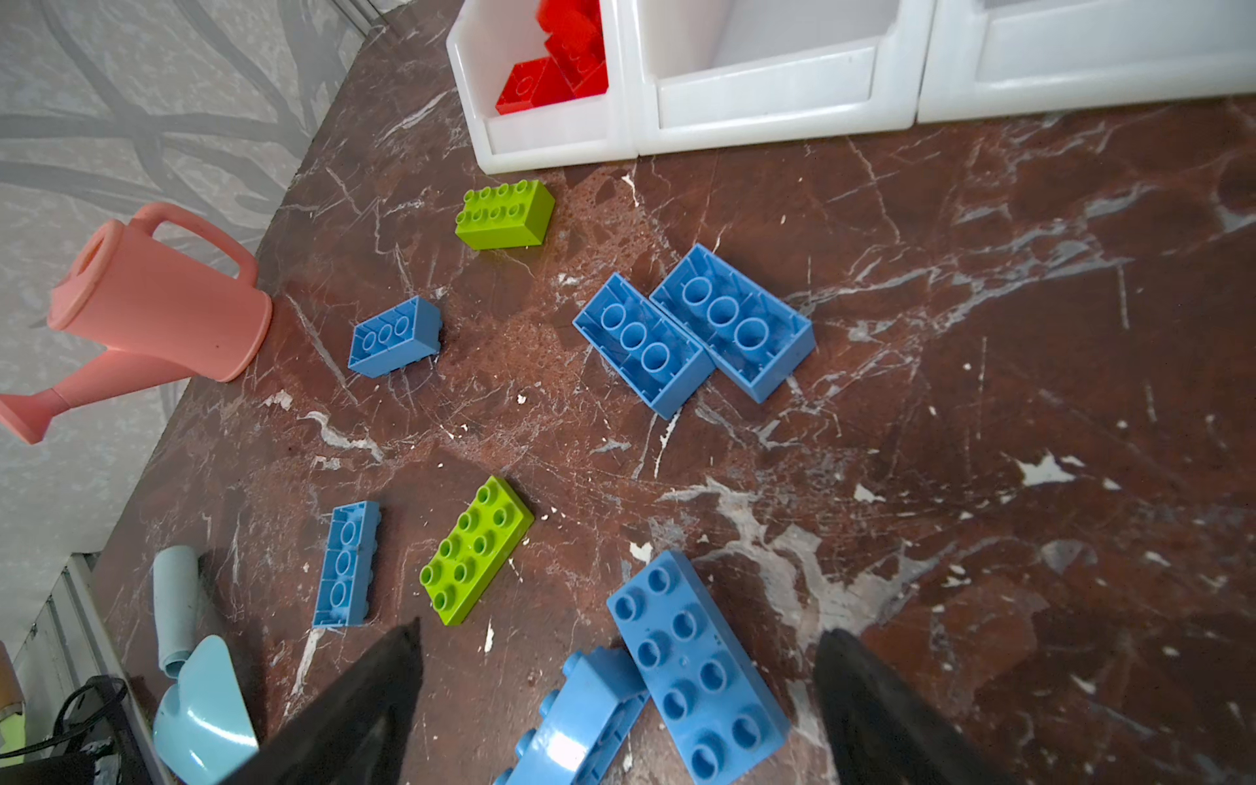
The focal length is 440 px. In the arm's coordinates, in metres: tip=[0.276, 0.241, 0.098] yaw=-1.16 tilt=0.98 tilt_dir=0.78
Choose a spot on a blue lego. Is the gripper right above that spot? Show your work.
Blue lego: pixel (697, 669)
Where the gripper would land: (705, 631)
Error right in the image ≈ -0.002 m
Error up in the image ≈ -0.010 m
Image right, in the arm's axes = (cos(yaw), sin(yaw)) = (cos(-1.16), sin(-1.16)) = (0.399, -0.917)
Image up, in the arm's axes = (-sin(yaw), cos(yaw)) = (0.917, 0.399)
Move = error right × image right + error up × image up = -0.002 × (0.399, -0.917) + (-0.010) × (0.917, 0.399) = (-0.010, -0.002) m
Goal = tip + move = (0.276, 0.241) + (-0.010, -0.002) = (0.266, 0.239) m
Distance to move = √((-0.010)² + (-0.002)²) = 0.010 m
Lined up (within 0.02 m)? 0.010 < 0.02, so yes
